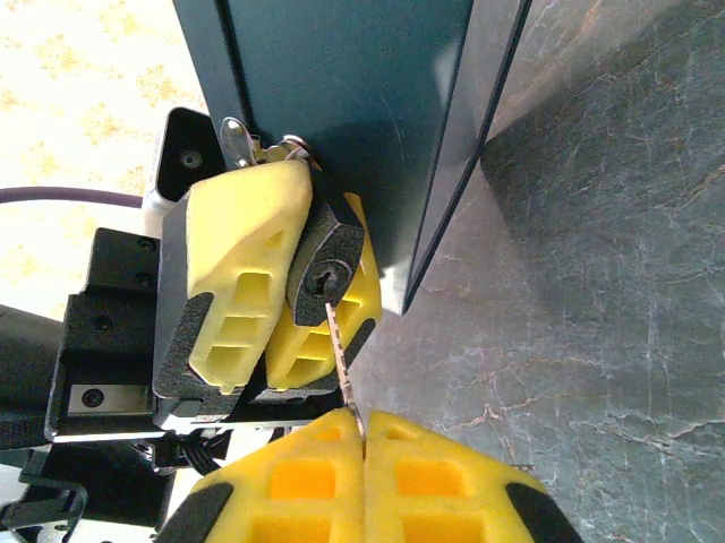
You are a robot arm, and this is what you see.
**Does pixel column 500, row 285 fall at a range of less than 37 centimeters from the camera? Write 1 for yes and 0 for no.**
1

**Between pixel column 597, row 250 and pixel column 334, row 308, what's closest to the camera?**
Pixel column 334, row 308 is the nearer one.

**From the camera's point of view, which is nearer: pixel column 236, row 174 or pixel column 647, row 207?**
The nearer one is pixel column 236, row 174.

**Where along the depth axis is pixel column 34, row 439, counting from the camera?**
It's about 17.8 centimeters away.

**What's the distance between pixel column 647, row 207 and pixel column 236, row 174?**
The distance is about 12.9 centimeters.

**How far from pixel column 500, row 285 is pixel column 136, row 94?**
The distance is about 61.1 centimeters.

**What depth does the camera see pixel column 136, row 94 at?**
It's about 61.5 centimeters away.

